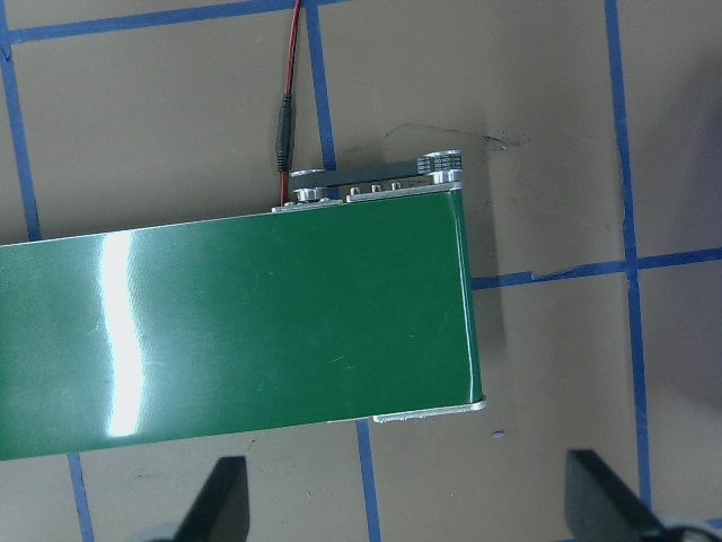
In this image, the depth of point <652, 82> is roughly 42.1 cm.
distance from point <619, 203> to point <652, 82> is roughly 10.0 cm
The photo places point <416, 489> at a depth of 44.8 cm.
